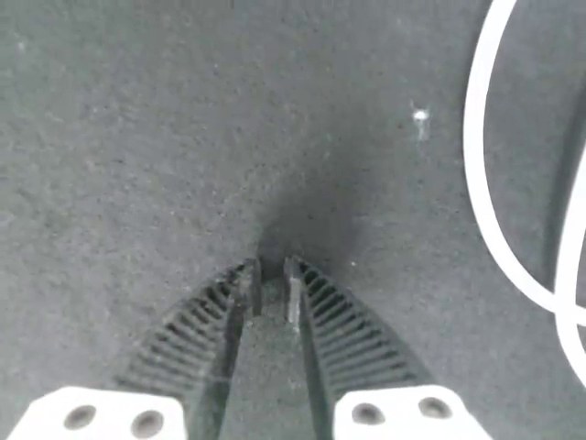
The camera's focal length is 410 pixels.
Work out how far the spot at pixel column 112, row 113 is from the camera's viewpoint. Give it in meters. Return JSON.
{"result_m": 0.114}
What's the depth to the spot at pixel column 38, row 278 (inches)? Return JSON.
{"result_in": 5.1}
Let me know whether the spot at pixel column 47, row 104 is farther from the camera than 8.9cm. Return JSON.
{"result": true}
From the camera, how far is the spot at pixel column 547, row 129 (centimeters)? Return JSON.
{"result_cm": 10.6}
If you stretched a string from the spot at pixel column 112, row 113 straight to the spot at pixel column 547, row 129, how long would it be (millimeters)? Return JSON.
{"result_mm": 114}
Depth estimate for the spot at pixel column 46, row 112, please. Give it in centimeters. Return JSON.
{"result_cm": 11.6}
